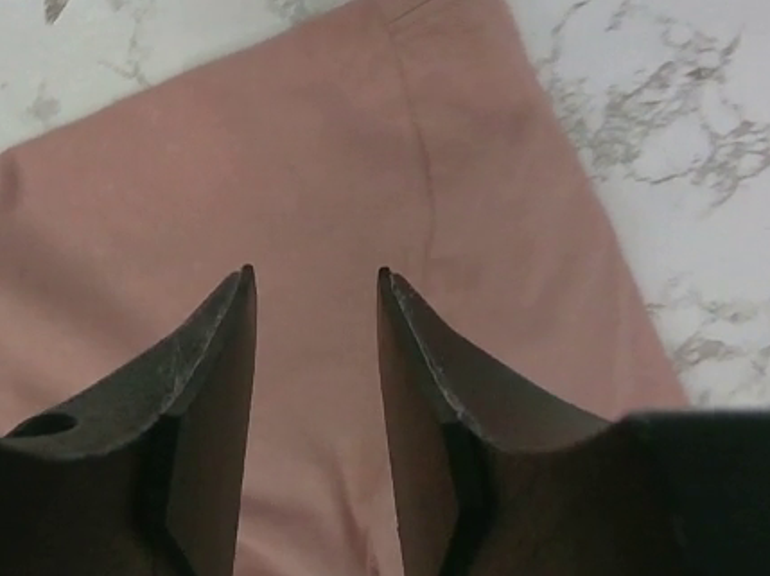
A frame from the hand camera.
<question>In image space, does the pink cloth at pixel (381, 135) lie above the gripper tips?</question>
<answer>yes</answer>
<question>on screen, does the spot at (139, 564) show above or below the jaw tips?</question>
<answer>below</answer>
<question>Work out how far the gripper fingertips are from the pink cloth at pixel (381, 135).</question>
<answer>101 millimetres</answer>
